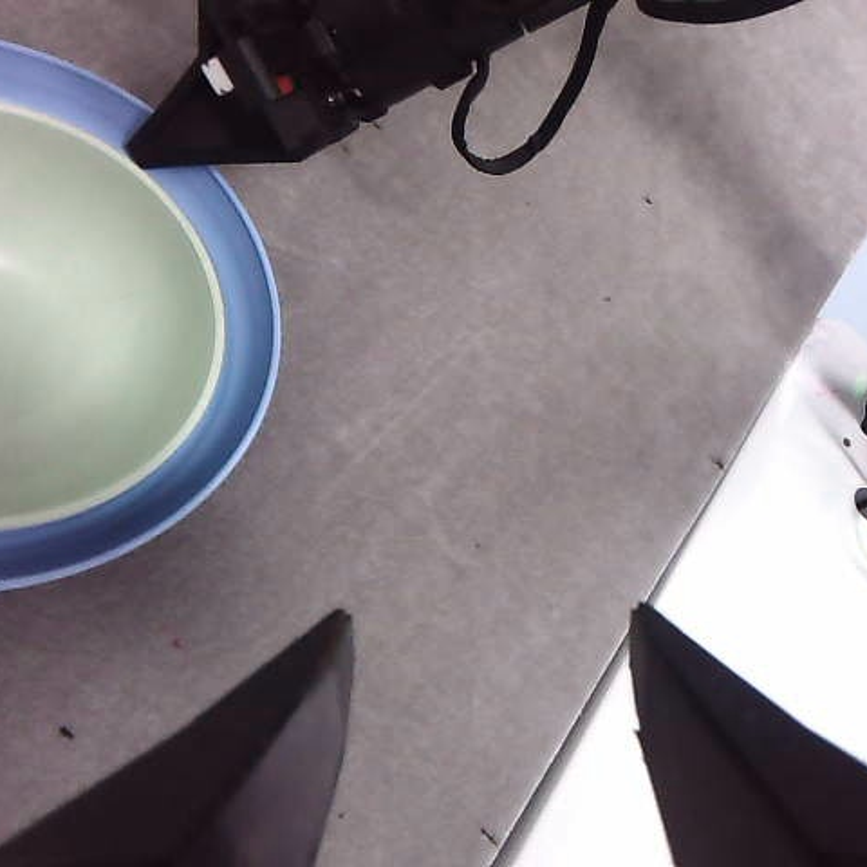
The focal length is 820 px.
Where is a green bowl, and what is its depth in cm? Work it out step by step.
Location: (47, 307)
Opposite edges: (63, 123), (63, 517)
Size in the image = 517 - 123 = 394 px
Actual size ≈ 13.4 cm
Depth = focal length · actual size / size in the image = 820 · 13.4 / 394 = 27.9 cm
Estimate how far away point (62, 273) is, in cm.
30.5
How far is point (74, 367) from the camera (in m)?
0.30
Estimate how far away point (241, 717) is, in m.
0.09
